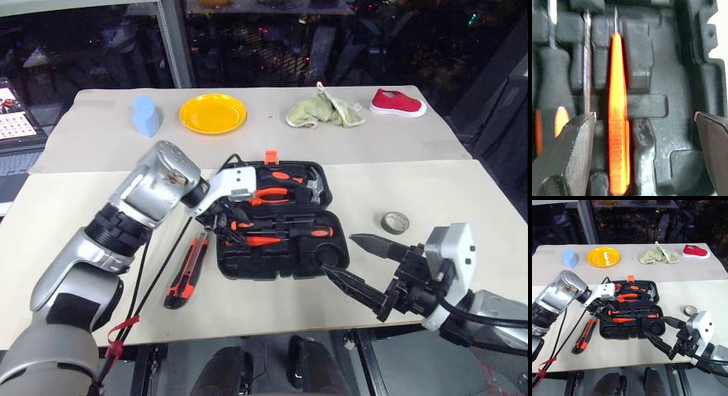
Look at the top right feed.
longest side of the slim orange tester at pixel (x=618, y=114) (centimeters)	10.7
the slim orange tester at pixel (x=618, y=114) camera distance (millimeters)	125
